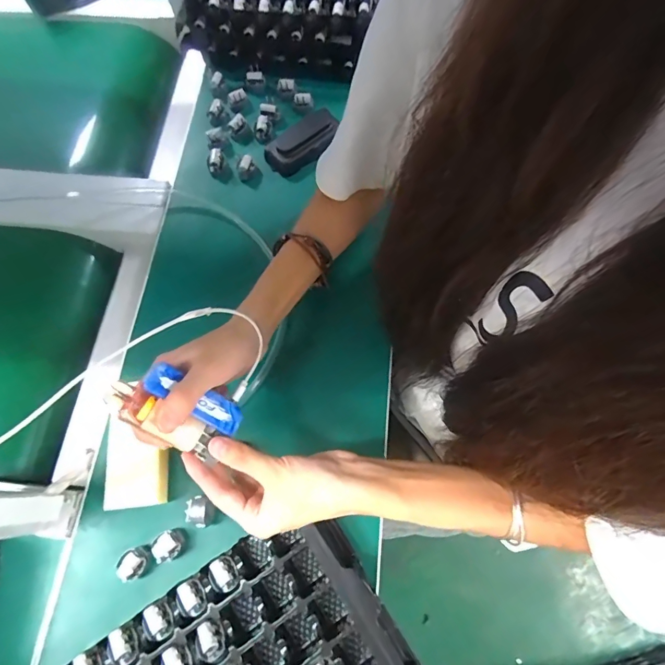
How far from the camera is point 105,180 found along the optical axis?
527mm

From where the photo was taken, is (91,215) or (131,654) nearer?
(131,654)

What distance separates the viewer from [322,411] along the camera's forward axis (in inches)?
17.65

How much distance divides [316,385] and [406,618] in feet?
2.78

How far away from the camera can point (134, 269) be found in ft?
1.77

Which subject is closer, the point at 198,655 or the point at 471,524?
the point at 471,524

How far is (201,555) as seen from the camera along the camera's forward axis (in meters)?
0.40

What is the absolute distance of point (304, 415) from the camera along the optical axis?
44.4 centimetres

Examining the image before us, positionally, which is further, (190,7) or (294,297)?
(190,7)

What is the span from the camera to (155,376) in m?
0.30

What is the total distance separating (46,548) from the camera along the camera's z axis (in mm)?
400

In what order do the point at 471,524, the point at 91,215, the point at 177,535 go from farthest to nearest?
the point at 91,215
the point at 177,535
the point at 471,524

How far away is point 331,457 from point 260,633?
174 millimetres

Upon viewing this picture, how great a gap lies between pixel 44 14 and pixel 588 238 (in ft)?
2.89

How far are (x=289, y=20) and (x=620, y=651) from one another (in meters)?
1.40

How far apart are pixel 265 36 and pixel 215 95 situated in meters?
0.10

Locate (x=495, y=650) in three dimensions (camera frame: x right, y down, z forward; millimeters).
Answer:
(381, 743, 969)

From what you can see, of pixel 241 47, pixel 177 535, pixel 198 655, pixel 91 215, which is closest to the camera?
pixel 198 655

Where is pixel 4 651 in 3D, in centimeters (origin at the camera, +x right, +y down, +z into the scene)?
(-29.4, 28.6, 37.2)

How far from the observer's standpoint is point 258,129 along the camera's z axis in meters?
0.55

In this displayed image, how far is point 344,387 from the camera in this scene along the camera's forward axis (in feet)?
1.50

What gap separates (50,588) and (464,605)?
964mm

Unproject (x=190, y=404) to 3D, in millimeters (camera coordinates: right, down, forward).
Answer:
(-102, 52, 299)
